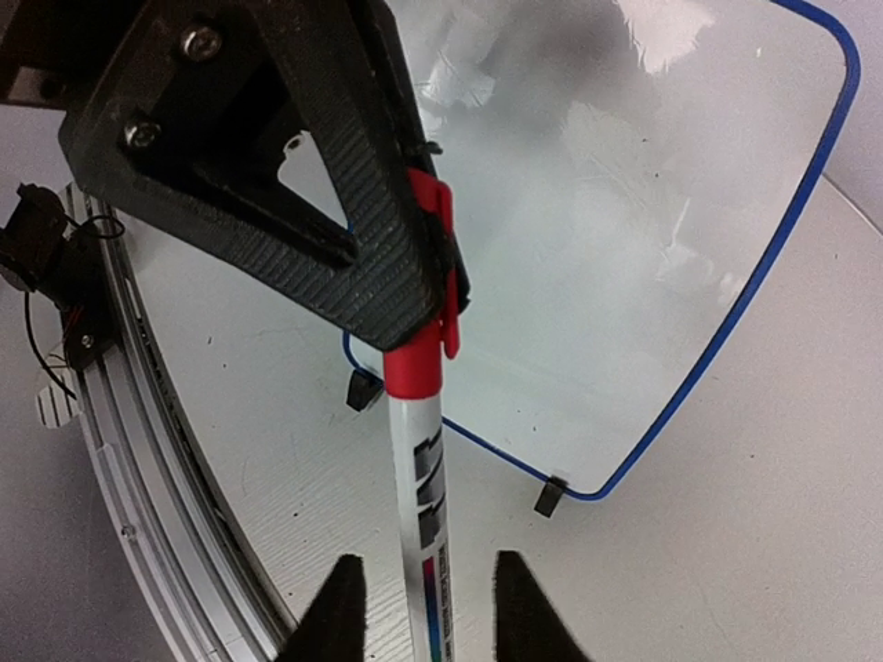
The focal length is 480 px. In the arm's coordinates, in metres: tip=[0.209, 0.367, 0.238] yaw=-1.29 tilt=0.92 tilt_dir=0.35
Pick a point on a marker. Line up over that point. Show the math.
Marker: pixel (425, 512)
Where the gripper would land: (443, 569)
Gap right in the image ≈ -0.003 m
Gap up in the image ≈ 0.012 m
Image right, in the arm's axes = (cos(yaw), sin(yaw)) = (cos(-1.29), sin(-1.29)) = (0.277, -0.961)
Image up, in the arm's axes = (-sin(yaw), cos(yaw)) = (0.961, 0.277)
Move = gap right × image right + gap up × image up = -0.003 × (0.277, -0.961) + 0.012 × (0.961, 0.277) = (0.011, 0.006) m
New position = tip + move = (0.209, 0.367) + (0.011, 0.006) = (0.220, 0.373) m
Length of the move = √(0.011² + 0.006²) = 0.013 m
Lined up before the move (within 0.02 m)? 0.013 < 0.02, so yes
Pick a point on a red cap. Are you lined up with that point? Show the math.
Red cap: pixel (415, 370)
Where the gripper would land: (443, 569)
Gap right in the image ≈ -0.002 m
Gap up in the image ≈ 0.037 m
Image right, in the arm's axes = (cos(yaw), sin(yaw)) = (cos(-1.29), sin(-1.29)) = (0.277, -0.961)
Image up, in the arm's axes = (-sin(yaw), cos(yaw)) = (0.961, 0.277)
Move = gap right × image right + gap up × image up = -0.002 × (0.277, -0.961) + 0.037 × (0.961, 0.277) = (0.035, 0.012) m
New position = tip + move = (0.209, 0.367) + (0.035, 0.012) = (0.244, 0.379) m
Length of the move = √(0.035² + 0.012²) = 0.037 m
Lined up (within 0.02 m)? 0.037 ≥ 0.02, so no
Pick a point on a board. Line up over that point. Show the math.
Board: pixel (649, 248)
Where the gripper would land: (443, 569)
Gap right in the image ≈ 0.088 m
Gap up in the image ≈ 0.119 m
Image right, in the arm's axes = (cos(yaw), sin(yaw)) = (cos(-1.29), sin(-1.29)) = (0.277, -0.961)
Image up, in the arm's axes = (-sin(yaw), cos(yaw)) = (0.961, 0.277)
Move = gap right × image right + gap up × image up = 0.088 × (0.277, -0.961) + 0.119 × (0.961, 0.277) = (0.139, -0.052) m
New position = tip + move = (0.209, 0.367) + (0.139, -0.052) = (0.348, 0.315) m
Length of the move = √(0.139² + (-0.052)²) = 0.148 m
Lined up before the move (within 0.02 m)? 0.148 ≥ 0.02, so no
